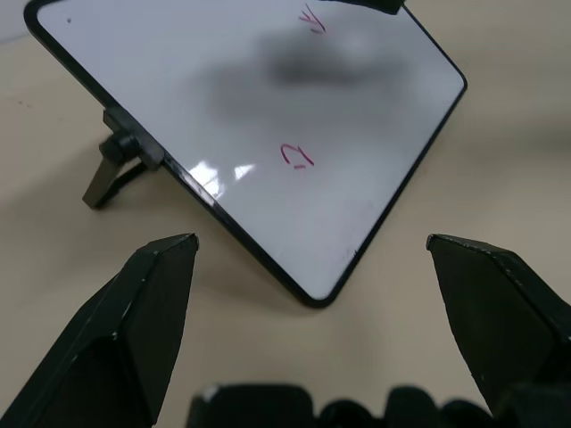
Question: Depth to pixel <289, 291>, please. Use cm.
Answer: 16.8 centimeters

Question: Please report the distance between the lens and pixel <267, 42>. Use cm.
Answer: 20.7 centimeters

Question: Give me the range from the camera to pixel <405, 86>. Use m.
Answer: 0.257 meters

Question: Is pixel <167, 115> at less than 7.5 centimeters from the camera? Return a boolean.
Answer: false

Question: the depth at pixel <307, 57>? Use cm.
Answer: 21.9 centimeters

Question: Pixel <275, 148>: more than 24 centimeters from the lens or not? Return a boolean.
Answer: false

